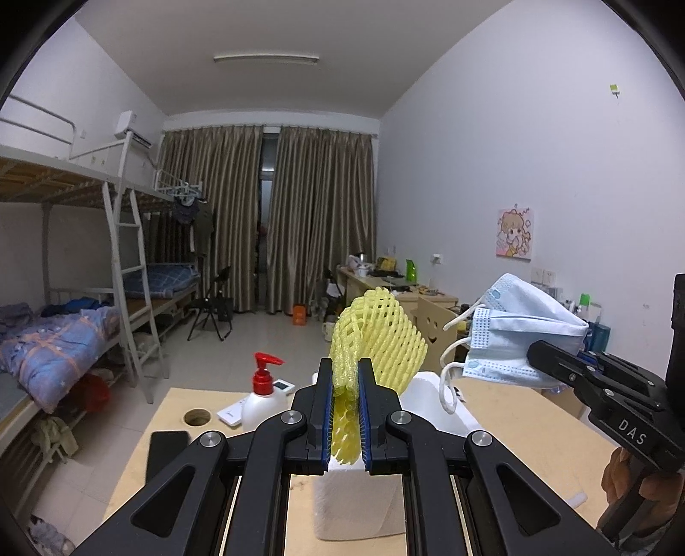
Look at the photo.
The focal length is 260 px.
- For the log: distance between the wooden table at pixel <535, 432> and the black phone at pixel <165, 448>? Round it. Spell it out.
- Seventy centimetres
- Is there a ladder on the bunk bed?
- Yes, there is.
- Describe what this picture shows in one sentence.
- A gripper holds yellow foam netting over a desk in a dorm-style room with bunk beds and curtains, while a second gripper on the right holds a face mask.
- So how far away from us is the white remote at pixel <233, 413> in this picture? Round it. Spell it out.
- Forty-three centimetres
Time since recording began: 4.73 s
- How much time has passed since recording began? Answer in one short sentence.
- 4.73 seconds have passed since recording began.
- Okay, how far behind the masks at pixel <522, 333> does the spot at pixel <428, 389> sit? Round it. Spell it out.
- Nineteen centimetres
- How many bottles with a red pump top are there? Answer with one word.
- One
